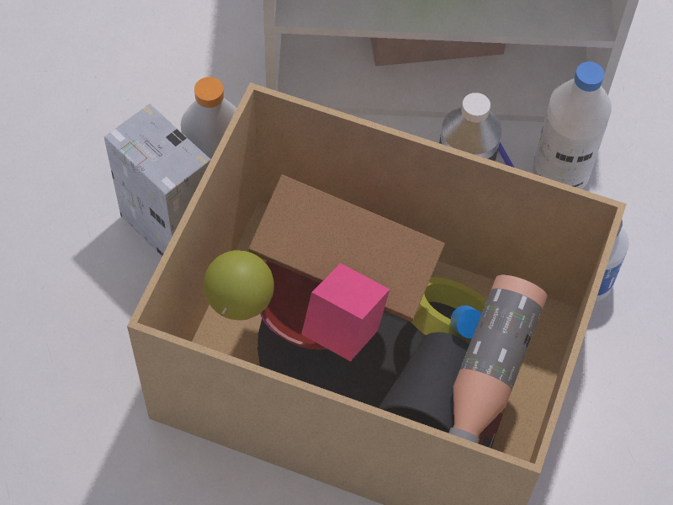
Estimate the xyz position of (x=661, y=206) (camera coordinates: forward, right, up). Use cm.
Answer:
(163.9, 38.0, 5.4)

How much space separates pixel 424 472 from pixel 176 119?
22.72 inches

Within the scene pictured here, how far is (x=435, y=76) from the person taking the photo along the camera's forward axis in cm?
171.0

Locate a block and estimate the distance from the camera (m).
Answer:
[345,311], 1.312 m

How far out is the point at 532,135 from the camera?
168.4 centimetres

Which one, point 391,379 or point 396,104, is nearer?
point 391,379

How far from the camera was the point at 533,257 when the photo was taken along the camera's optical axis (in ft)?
4.959

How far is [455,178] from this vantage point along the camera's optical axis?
1.439 m

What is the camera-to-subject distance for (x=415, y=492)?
138.9 centimetres

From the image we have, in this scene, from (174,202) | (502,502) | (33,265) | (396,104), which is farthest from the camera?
(396,104)

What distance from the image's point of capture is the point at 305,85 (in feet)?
5.571

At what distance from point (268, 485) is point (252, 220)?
0.320 m

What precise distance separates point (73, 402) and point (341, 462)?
12.13 inches

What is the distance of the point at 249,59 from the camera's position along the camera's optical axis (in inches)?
68.11

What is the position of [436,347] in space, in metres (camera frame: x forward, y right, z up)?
(1.423, 0.101, -0.096)

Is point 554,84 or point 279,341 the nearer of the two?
point 279,341

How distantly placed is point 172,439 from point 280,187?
0.302 metres

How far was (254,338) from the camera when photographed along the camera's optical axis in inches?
60.57
